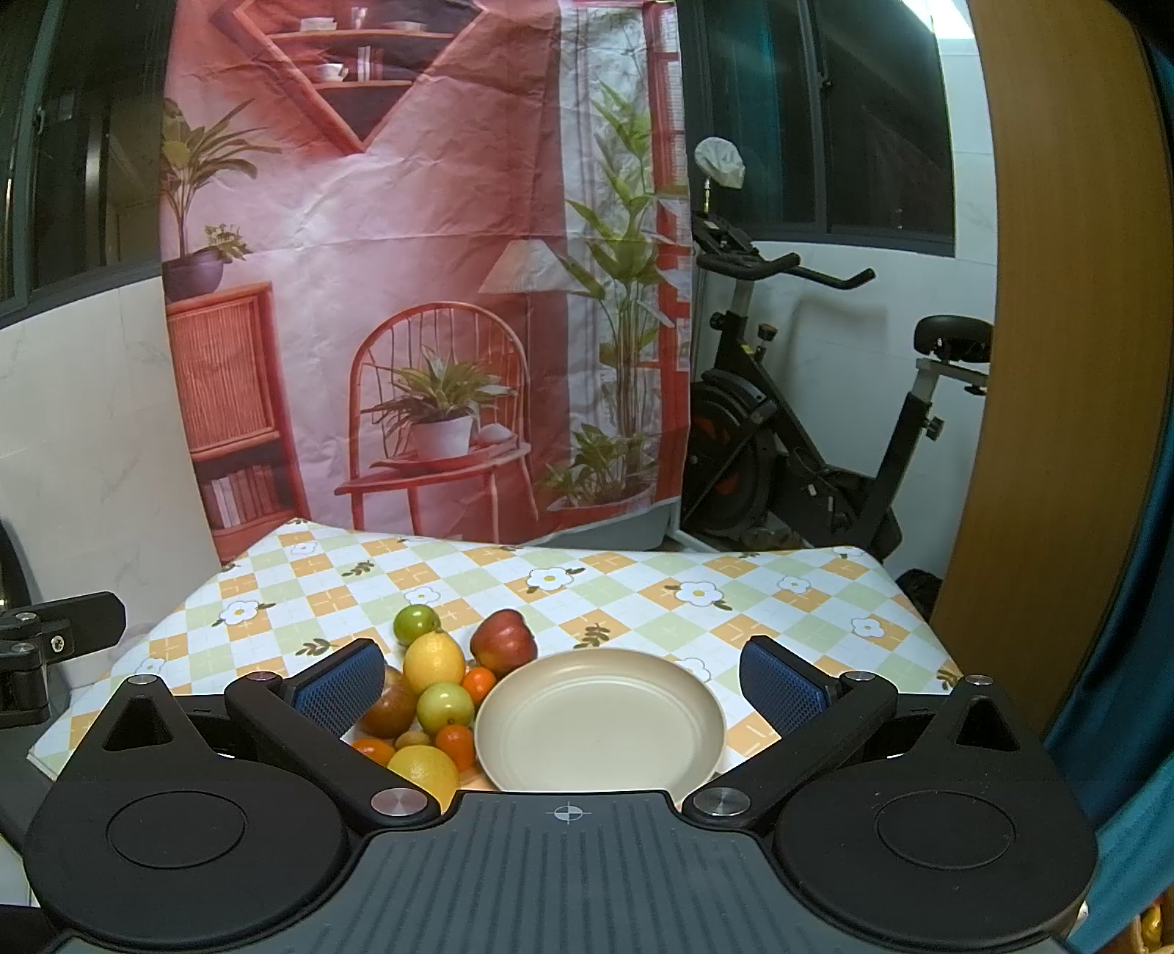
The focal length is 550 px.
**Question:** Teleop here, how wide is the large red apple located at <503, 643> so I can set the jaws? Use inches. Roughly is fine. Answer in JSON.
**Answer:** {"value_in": 2}

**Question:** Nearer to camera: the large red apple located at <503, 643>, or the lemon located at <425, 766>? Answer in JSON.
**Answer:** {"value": "lemon"}

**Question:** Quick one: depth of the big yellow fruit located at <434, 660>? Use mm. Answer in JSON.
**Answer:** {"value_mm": 443}

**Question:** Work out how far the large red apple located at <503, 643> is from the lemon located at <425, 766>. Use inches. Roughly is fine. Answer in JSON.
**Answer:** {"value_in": 6}

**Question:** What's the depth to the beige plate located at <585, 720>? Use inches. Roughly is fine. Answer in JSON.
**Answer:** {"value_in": 17}

